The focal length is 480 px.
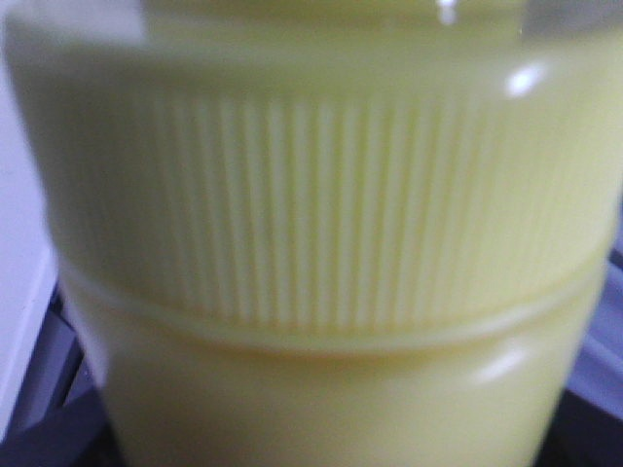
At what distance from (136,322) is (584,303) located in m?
0.093

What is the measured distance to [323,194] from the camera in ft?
0.224

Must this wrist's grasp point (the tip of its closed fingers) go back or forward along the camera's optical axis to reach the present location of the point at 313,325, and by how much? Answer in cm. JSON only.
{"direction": "back", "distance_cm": 3.9}

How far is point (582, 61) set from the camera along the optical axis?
0.344 ft

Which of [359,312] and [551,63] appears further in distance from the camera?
[551,63]

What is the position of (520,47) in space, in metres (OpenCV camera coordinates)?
(0.043, -0.036, 0.099)

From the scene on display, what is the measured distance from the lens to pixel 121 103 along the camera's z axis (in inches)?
3.34

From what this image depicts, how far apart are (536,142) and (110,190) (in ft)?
0.249

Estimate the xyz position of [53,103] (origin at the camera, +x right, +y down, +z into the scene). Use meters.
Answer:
(-0.054, -0.025, 0.103)

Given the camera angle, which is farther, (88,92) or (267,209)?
(88,92)

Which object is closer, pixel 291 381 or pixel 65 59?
pixel 291 381

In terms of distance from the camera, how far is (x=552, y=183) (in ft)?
0.293

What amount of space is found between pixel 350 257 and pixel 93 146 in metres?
0.050

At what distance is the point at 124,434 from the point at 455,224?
0.182ft

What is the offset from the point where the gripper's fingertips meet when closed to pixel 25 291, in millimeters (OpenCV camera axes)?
(-232, 24, 275)

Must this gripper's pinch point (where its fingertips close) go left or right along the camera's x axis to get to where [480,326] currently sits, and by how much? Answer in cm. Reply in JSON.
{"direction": "right", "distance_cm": 2.5}

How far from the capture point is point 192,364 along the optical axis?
71mm

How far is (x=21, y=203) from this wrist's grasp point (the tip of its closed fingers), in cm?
29.4

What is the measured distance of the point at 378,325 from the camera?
0.090 m

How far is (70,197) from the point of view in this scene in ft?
0.262

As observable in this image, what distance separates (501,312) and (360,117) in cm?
4.3

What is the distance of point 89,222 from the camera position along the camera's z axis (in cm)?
7.6

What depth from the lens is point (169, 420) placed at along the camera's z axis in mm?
65

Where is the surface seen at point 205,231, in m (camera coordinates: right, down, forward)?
(-0.015, 0.001, 0.069)
